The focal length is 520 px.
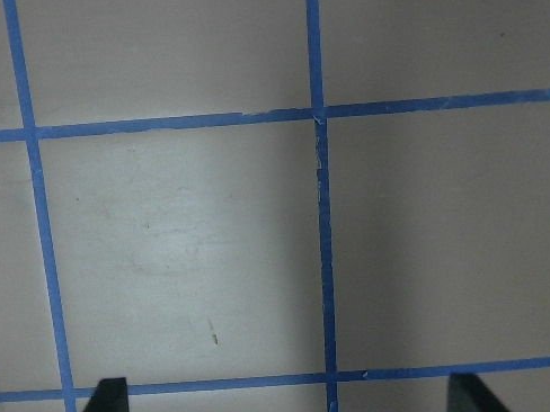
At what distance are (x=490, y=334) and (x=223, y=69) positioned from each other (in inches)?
13.10

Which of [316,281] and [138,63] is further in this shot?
[316,281]

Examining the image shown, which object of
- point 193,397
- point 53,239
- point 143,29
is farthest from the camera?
point 193,397

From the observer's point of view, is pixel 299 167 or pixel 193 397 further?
pixel 193 397

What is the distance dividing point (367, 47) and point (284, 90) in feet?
0.246

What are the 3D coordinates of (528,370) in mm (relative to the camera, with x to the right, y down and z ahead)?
(230, 151, 492)

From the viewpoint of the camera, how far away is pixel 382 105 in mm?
436

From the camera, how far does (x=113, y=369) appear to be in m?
0.472

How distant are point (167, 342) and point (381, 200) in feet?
0.748

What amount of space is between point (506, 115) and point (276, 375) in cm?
30.1

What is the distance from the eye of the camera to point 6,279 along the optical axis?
44.9cm

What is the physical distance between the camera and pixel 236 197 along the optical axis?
1.460 ft

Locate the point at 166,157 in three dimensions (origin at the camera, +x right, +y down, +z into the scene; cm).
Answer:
(-9.2, -4.1, 43.5)

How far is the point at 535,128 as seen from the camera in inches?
17.55

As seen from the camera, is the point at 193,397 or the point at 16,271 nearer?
the point at 16,271

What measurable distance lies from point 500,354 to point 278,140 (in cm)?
28.1

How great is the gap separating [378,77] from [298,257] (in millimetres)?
166

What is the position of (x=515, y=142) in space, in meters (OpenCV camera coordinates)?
(0.200, -0.053, 0.448)

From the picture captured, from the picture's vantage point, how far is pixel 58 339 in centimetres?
46.3

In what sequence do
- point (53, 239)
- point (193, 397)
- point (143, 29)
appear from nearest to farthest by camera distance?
point (143, 29)
point (53, 239)
point (193, 397)

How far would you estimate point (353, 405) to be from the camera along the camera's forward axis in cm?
49.2

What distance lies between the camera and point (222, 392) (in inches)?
18.98

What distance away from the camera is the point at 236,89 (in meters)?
0.426
